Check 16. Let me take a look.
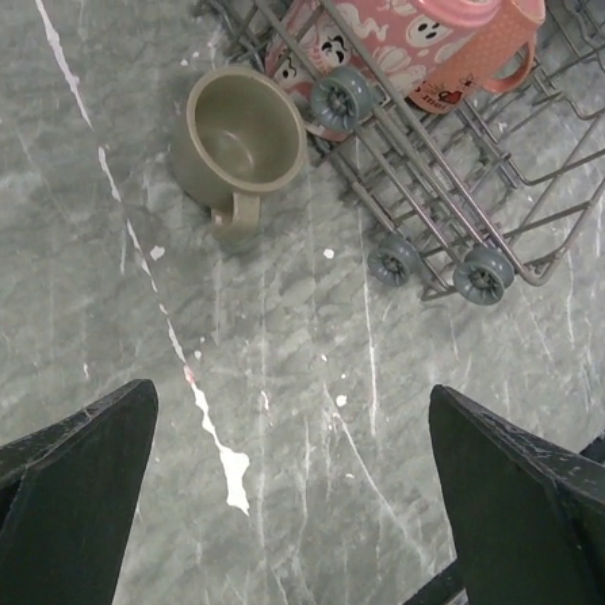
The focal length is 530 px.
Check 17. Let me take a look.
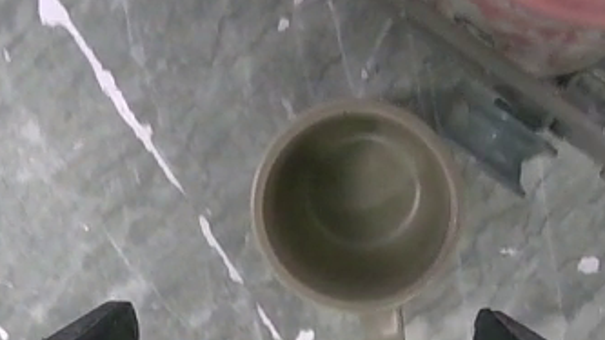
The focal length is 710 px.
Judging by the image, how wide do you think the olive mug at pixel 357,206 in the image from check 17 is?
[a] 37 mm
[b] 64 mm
[b]
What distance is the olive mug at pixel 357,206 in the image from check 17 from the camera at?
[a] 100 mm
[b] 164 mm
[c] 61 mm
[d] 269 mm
[d]
